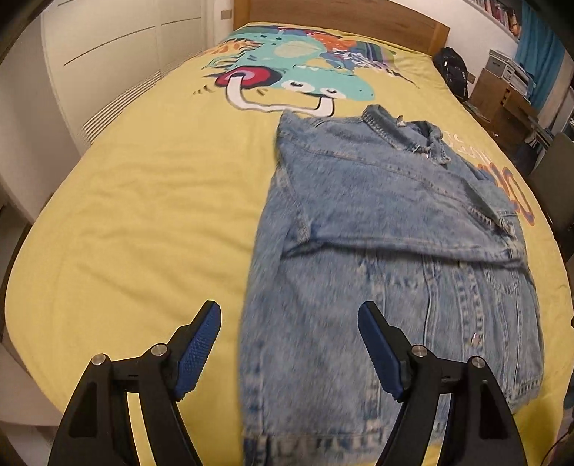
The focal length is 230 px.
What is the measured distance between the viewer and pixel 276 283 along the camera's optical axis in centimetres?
23.4

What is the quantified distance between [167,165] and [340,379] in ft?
1.246

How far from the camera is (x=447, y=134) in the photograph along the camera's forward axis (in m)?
0.521

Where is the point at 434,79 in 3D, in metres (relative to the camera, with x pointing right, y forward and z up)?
(0.941, 0.996, 1.003)

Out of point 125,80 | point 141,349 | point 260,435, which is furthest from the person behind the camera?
point 125,80

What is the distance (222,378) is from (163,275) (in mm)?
135

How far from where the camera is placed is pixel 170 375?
62 mm

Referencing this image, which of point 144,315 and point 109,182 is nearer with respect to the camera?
point 144,315

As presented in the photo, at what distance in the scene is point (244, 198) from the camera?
289 millimetres

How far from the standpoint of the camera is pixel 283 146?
33.6cm

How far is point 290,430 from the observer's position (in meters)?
0.146

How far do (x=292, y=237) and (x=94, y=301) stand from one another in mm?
267

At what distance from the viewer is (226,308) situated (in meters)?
0.223

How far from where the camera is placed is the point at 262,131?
37.6 cm

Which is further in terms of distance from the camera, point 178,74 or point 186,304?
point 178,74

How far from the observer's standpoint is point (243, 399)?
0.160 m

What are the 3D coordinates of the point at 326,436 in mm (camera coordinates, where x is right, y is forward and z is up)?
(35, 142, -180)

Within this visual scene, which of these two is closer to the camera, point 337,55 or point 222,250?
point 222,250

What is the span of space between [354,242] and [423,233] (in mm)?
98

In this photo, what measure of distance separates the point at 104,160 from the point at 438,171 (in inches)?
24.91

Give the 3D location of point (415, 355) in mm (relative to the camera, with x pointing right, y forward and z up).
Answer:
(48, 68, -45)

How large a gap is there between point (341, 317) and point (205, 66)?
96.7cm

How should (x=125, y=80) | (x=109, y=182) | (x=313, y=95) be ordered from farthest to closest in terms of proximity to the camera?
1. (x=125, y=80)
2. (x=313, y=95)
3. (x=109, y=182)
